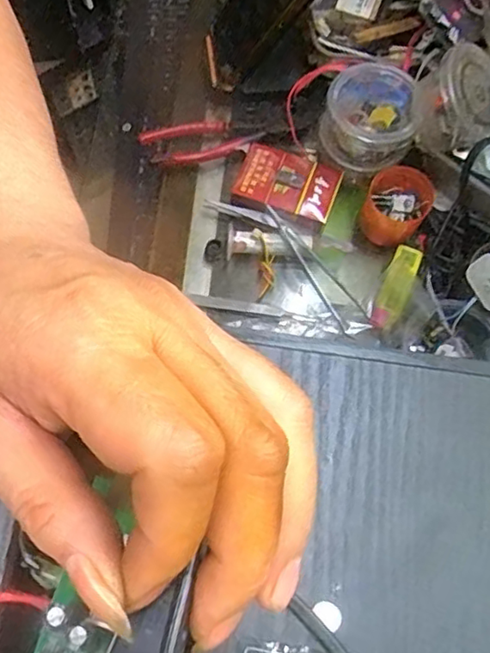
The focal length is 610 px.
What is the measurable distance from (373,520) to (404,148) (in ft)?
1.237

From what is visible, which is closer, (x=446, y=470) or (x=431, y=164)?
(x=446, y=470)

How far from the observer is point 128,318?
0.150 metres

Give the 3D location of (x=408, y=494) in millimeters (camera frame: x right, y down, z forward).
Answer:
(60, 62, 229)

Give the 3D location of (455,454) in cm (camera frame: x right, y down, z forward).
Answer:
(7.8, 4.8, 23.4)

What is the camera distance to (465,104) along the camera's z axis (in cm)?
48.5

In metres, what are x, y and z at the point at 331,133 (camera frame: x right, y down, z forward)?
(0.071, -0.161, 0.522)

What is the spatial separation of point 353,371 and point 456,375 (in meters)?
0.040

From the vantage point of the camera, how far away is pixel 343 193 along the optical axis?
1.876 feet

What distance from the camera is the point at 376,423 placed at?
0.780 ft

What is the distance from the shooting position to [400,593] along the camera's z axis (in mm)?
217

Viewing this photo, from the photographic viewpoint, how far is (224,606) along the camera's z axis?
0.476 ft

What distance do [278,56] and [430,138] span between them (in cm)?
22.1

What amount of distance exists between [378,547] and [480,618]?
41 millimetres

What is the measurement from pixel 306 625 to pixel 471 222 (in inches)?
16.16

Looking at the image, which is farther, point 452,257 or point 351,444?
point 452,257

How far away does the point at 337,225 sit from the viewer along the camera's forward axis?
562 mm

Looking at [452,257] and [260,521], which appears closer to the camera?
[260,521]

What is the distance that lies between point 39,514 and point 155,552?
3.5 centimetres

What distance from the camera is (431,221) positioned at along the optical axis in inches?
21.83

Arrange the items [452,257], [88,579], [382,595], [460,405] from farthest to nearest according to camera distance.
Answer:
1. [452,257]
2. [460,405]
3. [382,595]
4. [88,579]

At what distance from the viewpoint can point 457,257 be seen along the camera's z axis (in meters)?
0.531

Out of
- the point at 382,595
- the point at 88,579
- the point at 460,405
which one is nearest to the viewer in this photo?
the point at 88,579
